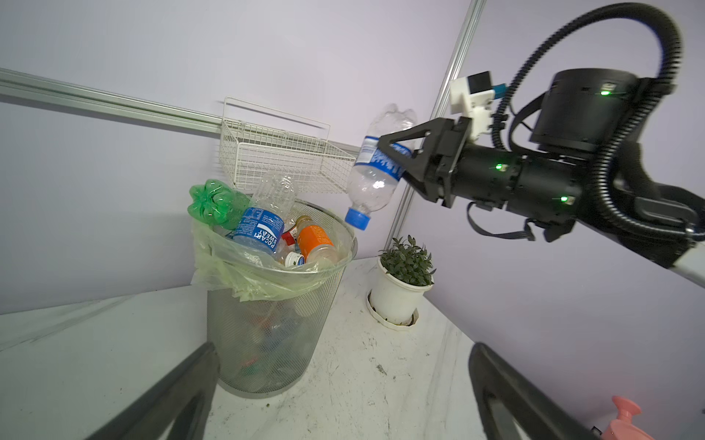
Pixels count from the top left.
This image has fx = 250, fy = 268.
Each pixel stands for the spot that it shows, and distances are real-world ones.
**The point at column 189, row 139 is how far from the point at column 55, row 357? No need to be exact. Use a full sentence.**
Between the point at column 55, row 357 and the point at column 189, row 139, the distance is 17 in.

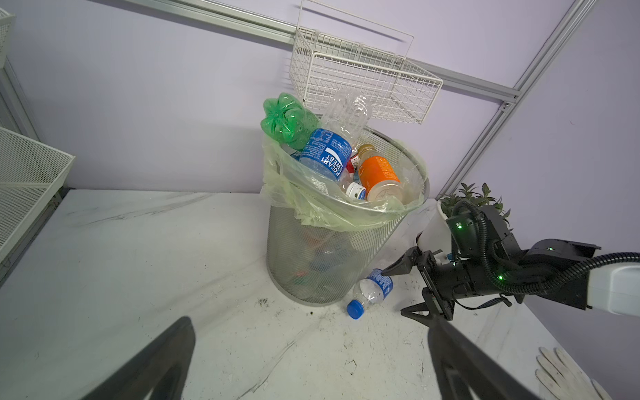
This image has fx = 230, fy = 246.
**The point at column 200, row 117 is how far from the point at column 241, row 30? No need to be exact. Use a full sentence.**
Between the point at column 241, row 30 and the point at column 200, row 117, the distance is 8 in.

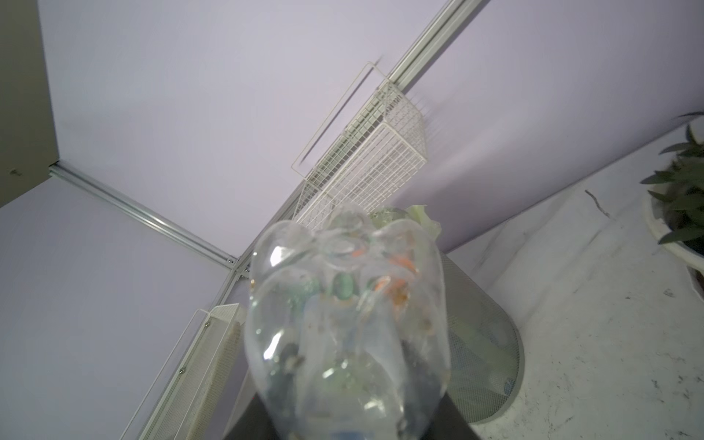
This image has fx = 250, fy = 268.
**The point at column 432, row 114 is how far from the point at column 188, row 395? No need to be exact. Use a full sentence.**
Between the point at column 188, row 395 and the point at column 432, row 114, the distance is 32 in.

